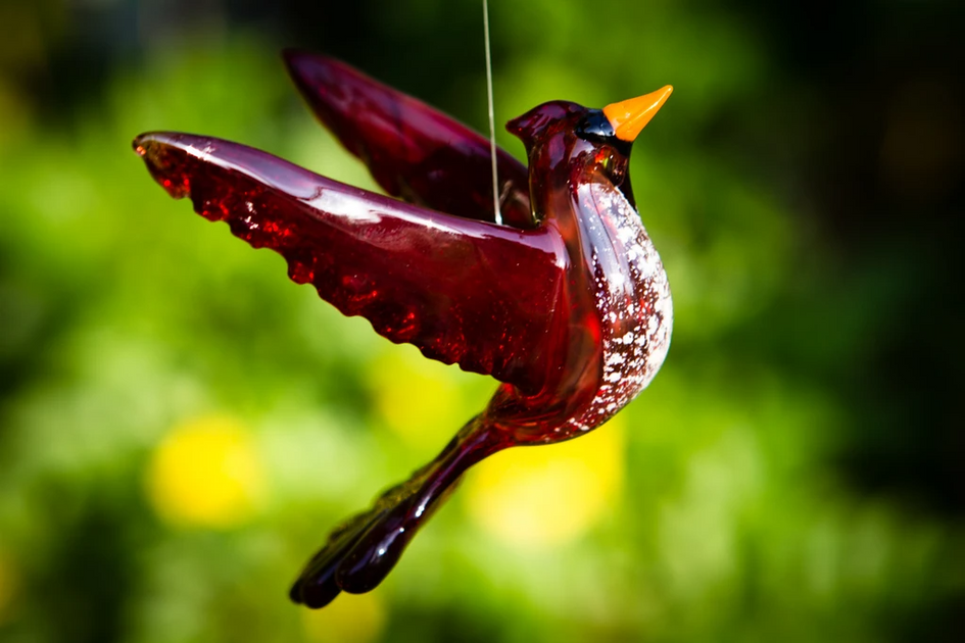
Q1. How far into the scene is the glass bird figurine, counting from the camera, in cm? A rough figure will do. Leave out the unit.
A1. 22

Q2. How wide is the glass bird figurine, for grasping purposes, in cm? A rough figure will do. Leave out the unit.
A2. 8

